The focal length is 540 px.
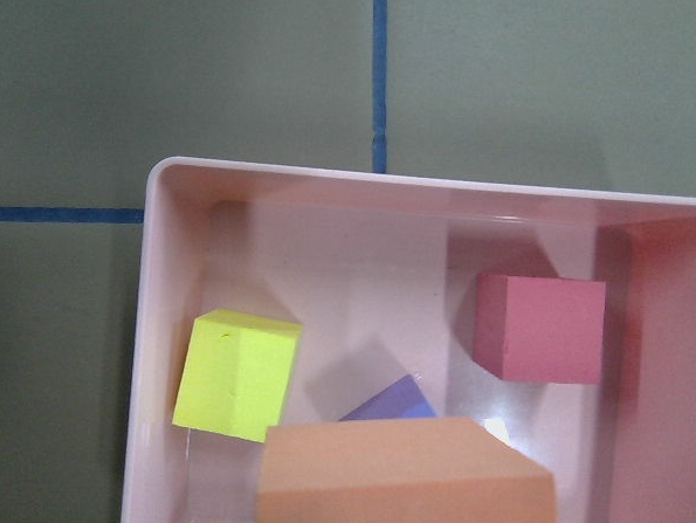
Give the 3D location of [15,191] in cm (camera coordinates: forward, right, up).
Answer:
(37.1, -22.7, 4.8)

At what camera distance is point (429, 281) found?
385mm

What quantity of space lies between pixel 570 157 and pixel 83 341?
0.366 m

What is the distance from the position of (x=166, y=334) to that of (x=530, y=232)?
0.253 metres

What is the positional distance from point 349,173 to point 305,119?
0.388 feet

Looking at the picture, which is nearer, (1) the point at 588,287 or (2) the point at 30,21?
(1) the point at 588,287

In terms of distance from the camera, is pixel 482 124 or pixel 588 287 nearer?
pixel 588 287

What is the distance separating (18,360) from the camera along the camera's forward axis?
373 millimetres

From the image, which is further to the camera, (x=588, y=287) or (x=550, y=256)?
(x=550, y=256)

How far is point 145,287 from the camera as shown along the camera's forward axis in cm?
27.8

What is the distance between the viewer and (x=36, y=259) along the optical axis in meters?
0.373

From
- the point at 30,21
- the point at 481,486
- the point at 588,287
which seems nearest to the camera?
the point at 481,486

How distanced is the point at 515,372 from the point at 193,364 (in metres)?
0.191

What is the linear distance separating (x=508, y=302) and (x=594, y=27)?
0.221 m

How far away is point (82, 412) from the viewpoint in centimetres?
37.6

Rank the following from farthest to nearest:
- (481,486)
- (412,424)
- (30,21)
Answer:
1. (30,21)
2. (412,424)
3. (481,486)

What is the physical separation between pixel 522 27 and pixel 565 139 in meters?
0.086

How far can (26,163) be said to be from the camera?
372mm

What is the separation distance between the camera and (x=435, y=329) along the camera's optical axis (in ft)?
1.264

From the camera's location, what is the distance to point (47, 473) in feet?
1.230

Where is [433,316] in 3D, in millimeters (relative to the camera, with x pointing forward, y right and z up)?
(385, 60, -39)

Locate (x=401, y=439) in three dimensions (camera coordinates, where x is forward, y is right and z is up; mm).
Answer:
(172, 17, -56)

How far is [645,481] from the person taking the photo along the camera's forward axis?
362 mm
